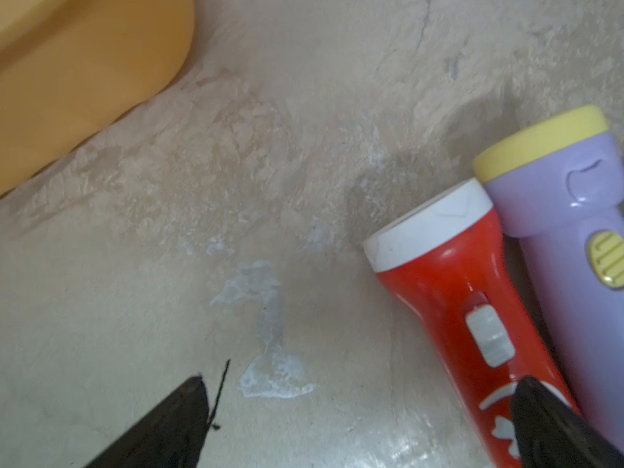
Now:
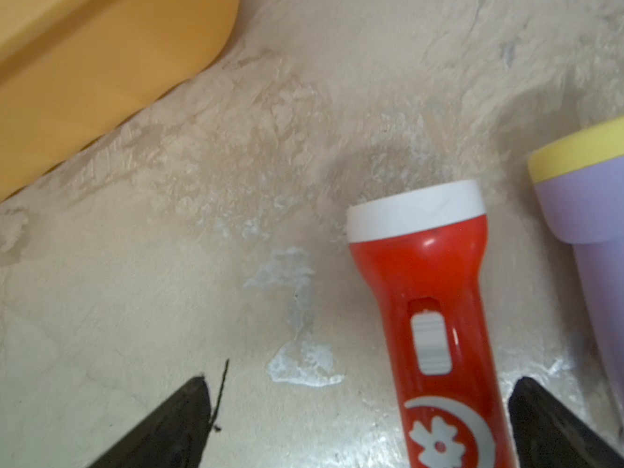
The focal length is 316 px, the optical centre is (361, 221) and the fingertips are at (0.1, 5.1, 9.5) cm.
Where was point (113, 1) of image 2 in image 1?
[67, 23]
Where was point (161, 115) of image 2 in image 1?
[118, 137]
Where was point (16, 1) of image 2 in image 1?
out of view
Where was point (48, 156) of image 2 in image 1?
out of view
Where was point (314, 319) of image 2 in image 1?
[283, 331]
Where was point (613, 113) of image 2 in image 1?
[546, 117]
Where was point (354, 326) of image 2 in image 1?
[323, 334]
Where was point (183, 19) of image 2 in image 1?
[138, 43]
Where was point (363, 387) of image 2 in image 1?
[336, 393]
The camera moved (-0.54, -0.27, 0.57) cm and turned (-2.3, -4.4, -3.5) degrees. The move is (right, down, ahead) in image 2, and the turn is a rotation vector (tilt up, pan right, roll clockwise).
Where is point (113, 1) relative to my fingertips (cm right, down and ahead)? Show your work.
Match in image 1: (67, 23)
Lens distortion: small
Without the rotation = (67, 23) rotated by (2.3, 4.4, 3.5) degrees = (115, 2)
Disparity in x = 115 - 113 = 2 px, too small to triangulate
Depth by eye ~ 9.3 cm
Right of the camera ~ -7.3 cm
Down from the camera ~ -6.0 cm
Offset = (right, down, depth) - fingertips = (-7.3, -6.0, 9.3) - (0.1, 5.1, 9.5) = (-7.4, -11.1, -0.2) cm
Between the fingers? no
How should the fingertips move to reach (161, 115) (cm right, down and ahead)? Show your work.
Match in image 1: (118, 137)
Lens distortion: small
Without the rotation = (118, 137) rotated by (2.3, 4.4, 3.5) degrees = (158, 115)
Disparity in x = 158 - 161 = -3 px, too small to triangulate
Depth by eye ~ 15.5 cm
Right of the camera ~ -9.8 cm
Down from the camera ~ -4.8 cm
Offset = (right, down, depth) - fingertips = (-9.8, -4.8, 15.5) - (0.1, 5.1, 9.5) = (-9.9, -9.9, 6.0) cm
Between the fingers? no
